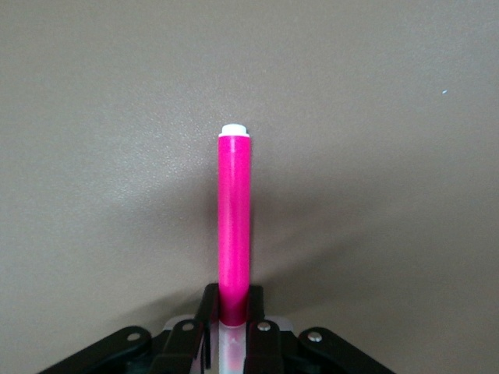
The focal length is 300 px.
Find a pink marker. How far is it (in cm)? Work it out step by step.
Pixel: (235, 142)
Edge pixels: (234, 124), (234, 326)
Apparent span = 326 - 124 = 202 px
Real span ≈ 9.6 cm
Depth = focal length * real span / apparent span = 300 * 9.6 / 202 = 14.3 cm
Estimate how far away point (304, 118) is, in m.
0.14
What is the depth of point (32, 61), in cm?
13.7
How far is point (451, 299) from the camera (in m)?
0.16
